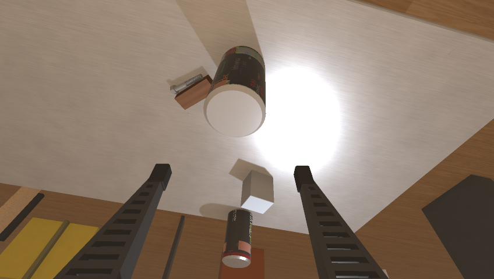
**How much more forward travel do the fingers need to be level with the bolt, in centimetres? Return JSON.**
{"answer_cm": 20.0}

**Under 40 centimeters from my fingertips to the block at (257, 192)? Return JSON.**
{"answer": true}

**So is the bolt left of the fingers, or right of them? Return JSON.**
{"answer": "left"}

